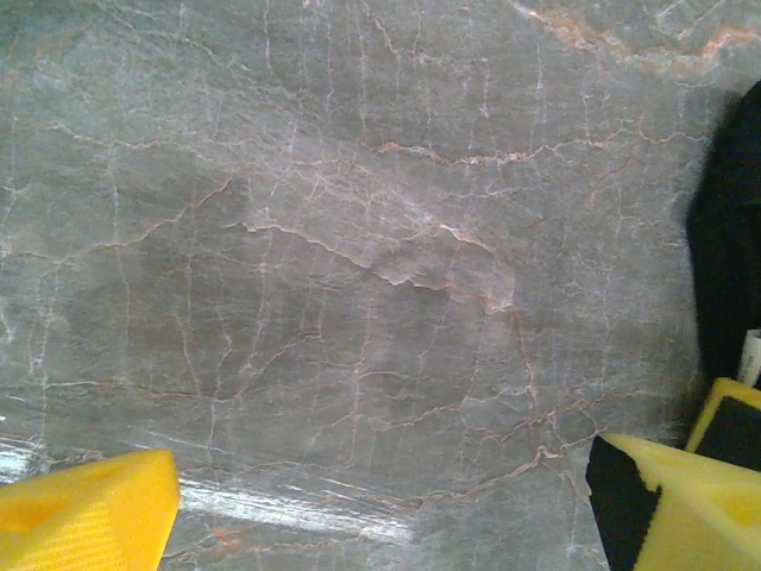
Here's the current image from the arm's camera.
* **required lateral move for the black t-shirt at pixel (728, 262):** right
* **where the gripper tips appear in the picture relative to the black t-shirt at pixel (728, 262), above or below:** below
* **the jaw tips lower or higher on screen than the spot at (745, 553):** higher
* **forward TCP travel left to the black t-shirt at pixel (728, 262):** 0.12 m
